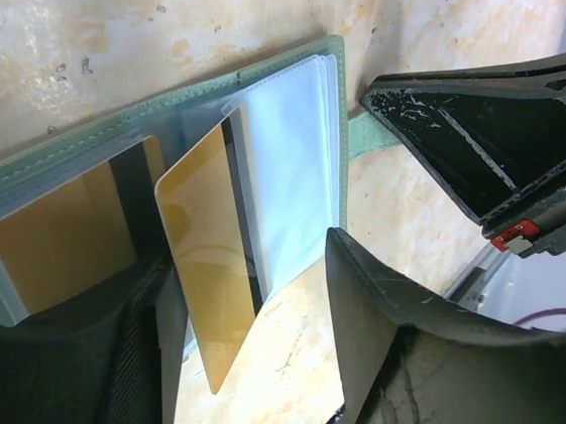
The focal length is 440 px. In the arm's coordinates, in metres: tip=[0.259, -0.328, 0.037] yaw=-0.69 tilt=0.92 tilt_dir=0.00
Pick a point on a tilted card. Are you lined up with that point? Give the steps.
Tilted card: pixel (211, 253)
Where the gripper would land, going straight down: (238, 230)
Offset right in the picture: about -0.015 m
Offset up in the picture: about -0.002 m
Picture right, in the arm's axes = (cos(yaw), sin(yaw)) = (cos(-0.69), sin(-0.69)) = (0.771, -0.637)
Picture up, in the arm's axes = (-sin(yaw), cos(yaw)) = (0.637, 0.771)
Move = offset right * picture right + offset up * picture up = -0.015 * (0.771, -0.637) + (-0.002) * (0.637, 0.771) = (-0.013, 0.008) m
Goal = tip + move = (0.259, -0.328) + (-0.013, 0.008) = (0.246, -0.320) m
Length of the move = sqrt((-0.013)^2 + 0.008^2) = 0.015 m
Lined up (within 0.02 m)? 0.015 < 0.02, so yes
